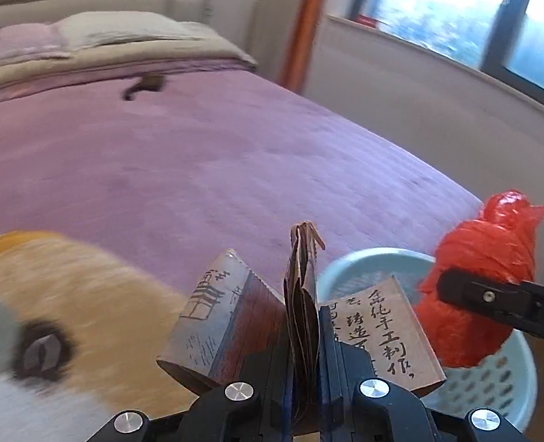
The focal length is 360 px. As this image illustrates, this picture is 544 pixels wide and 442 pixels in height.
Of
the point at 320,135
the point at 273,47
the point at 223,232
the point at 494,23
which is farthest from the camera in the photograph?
the point at 273,47

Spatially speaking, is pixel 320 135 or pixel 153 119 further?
pixel 320 135

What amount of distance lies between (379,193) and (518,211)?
0.752 meters

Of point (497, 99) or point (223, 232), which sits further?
point (497, 99)

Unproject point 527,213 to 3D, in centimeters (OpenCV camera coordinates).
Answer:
(15.0, -0.6, 17.1)

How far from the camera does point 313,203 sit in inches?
30.95

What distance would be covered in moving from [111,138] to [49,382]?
31.61 inches

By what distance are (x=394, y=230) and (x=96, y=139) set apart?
784 mm

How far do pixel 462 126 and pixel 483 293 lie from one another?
173.8cm

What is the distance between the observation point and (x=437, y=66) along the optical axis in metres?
1.574

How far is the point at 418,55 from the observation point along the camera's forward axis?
1.630m

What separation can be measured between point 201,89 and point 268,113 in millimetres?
316

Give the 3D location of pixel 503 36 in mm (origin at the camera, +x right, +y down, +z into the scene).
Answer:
(1128, -954, 1329)

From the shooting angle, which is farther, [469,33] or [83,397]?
[469,33]

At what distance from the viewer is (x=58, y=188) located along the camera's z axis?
25.43 inches

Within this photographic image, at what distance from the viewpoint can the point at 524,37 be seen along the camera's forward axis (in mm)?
1248

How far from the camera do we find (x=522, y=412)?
0.786 feet

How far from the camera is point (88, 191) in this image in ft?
2.154

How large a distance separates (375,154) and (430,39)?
1.075 m

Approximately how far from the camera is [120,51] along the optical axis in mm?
1284

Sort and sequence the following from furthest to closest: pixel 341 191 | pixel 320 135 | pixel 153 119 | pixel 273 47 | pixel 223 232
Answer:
pixel 273 47
pixel 320 135
pixel 153 119
pixel 341 191
pixel 223 232

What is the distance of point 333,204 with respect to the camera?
80.5 cm

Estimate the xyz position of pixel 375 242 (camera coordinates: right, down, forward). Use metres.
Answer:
(0.216, 0.044, 0.718)
